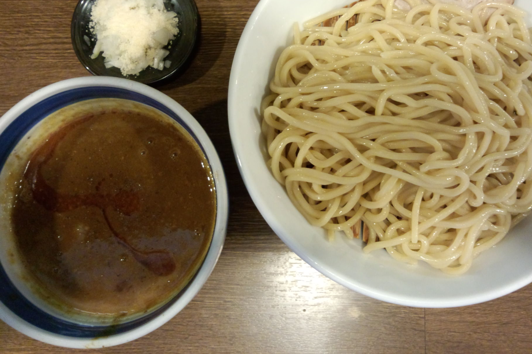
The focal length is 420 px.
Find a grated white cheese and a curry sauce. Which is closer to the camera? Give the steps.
Grated white cheese: at (133, 27), depth ≈ 29.6 cm
Curry sauce: at (114, 213), depth ≈ 23.5 cm
Compare the depths: 23.5 < 29.6
Closer: curry sauce
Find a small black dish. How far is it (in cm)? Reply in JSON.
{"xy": [171, 4], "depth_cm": 31.5}
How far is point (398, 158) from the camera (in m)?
0.25
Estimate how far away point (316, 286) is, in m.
0.31
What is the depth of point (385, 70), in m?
0.27
